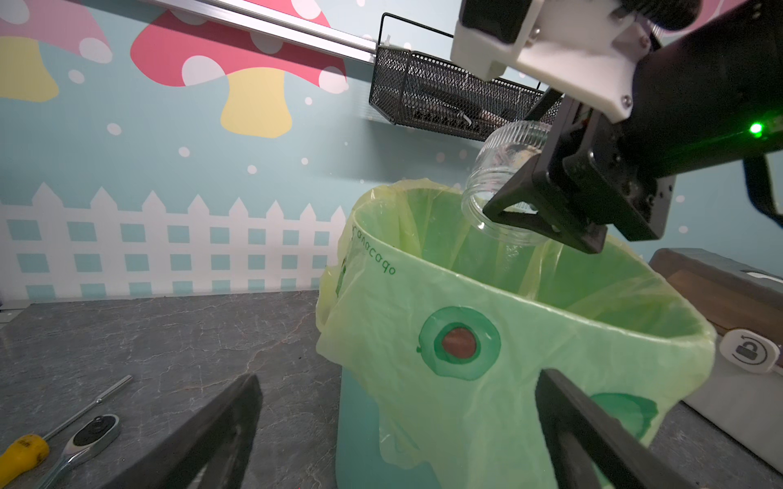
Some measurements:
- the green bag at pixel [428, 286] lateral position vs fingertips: 0.017 m right
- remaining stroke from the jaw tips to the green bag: 0.052 m
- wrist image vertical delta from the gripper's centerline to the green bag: 0.004 m up
